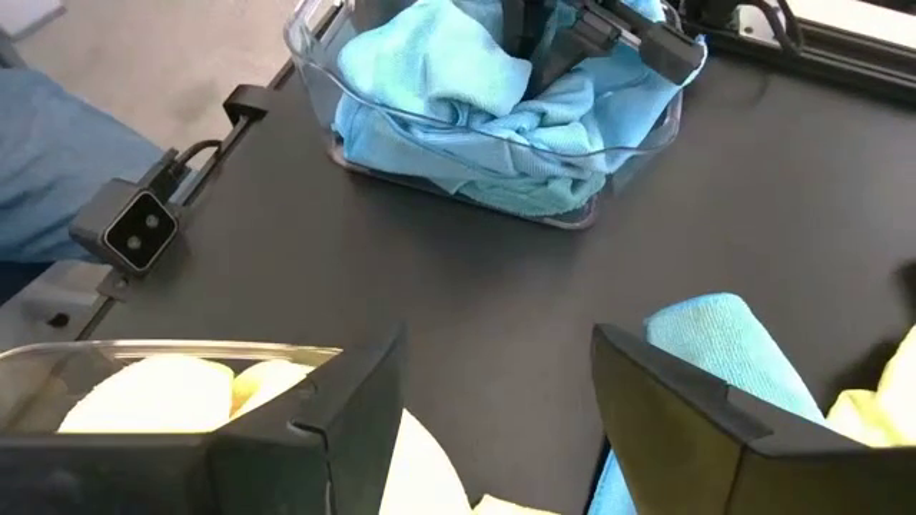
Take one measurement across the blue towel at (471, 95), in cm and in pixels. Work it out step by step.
Real size ≈ 20.2 cm
Opposite edges: (339, 53), (634, 147)
Size in the image = sqrt((634 - 339)^2 + (147 - 53)^2) = 310 px
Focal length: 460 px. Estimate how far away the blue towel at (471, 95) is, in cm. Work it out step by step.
Depth = focal length * real size / size in the image = 460 * 20.2 / 310 = 30.0 cm
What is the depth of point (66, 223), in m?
0.600
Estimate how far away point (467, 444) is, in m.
0.285
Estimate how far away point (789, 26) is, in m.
0.488
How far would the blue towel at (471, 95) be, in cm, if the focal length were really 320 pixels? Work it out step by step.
Depth = focal length * real size / size in the image = 320 * 20.2 / 310 = 20.9 cm
